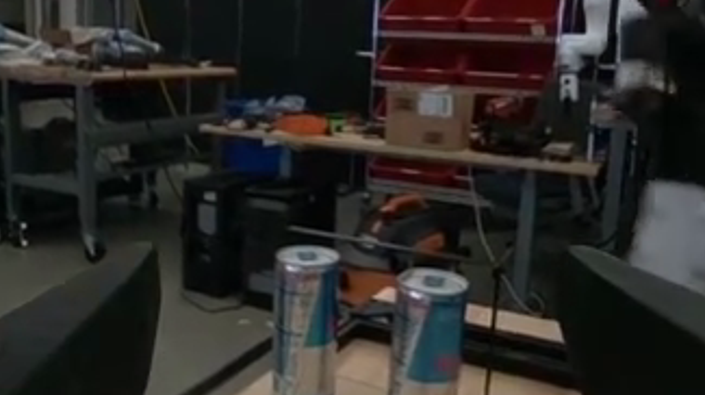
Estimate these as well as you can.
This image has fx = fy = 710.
How far above or below the gripper's pointing line does the blue-tabbed can at [430, 291] sit in the in-hand camera, in millimetres?
209 mm down.
With 570 mm more along my pointing direction, would I still be short of the blue-tabbed can at [430, 291]? (yes/no)
No.
My fingers vs the blue-tabbed can at [430, 291]: how far apart, left to right, in millimetres?
74 mm to the right.
